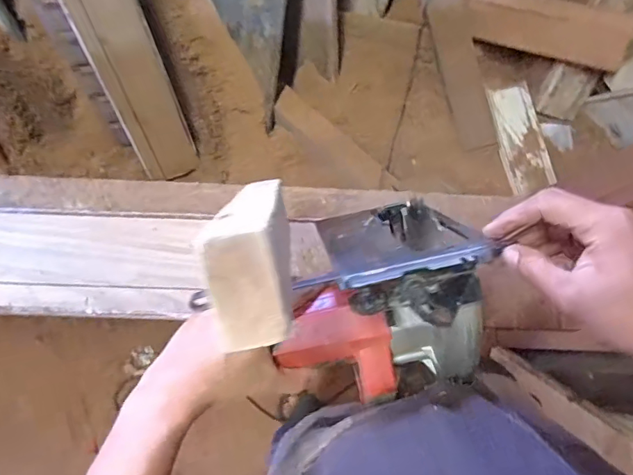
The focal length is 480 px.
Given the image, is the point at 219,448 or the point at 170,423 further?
the point at 219,448

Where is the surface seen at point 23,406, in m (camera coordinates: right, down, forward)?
(-0.819, 0.482, 1.440)

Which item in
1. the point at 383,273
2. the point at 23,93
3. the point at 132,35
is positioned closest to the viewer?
the point at 383,273

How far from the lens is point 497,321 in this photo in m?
0.68

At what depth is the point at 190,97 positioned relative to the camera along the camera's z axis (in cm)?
132.5

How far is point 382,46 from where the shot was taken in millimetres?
1311

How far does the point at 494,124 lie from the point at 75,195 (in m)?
1.08

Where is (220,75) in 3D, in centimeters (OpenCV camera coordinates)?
(-24.0, -41.8, 129.0)

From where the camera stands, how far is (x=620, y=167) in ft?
4.33

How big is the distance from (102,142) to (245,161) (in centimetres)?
39.1

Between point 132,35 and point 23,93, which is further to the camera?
point 23,93

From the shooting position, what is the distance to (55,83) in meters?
1.40

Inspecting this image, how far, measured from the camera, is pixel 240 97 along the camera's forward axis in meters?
1.30

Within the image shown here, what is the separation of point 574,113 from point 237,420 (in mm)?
1353

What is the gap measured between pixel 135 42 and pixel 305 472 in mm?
1041

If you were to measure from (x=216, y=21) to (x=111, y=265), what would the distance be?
79.4cm

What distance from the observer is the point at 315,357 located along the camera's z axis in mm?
436

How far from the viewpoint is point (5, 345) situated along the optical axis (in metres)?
1.47

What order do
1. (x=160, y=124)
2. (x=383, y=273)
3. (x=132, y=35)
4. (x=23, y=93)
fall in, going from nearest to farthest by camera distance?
(x=383, y=273)
(x=132, y=35)
(x=160, y=124)
(x=23, y=93)

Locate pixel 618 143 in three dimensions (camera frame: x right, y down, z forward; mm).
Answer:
(872, -270, 1293)

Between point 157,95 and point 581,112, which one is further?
point 581,112

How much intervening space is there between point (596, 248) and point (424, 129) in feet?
3.70

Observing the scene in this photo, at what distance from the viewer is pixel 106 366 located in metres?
1.50
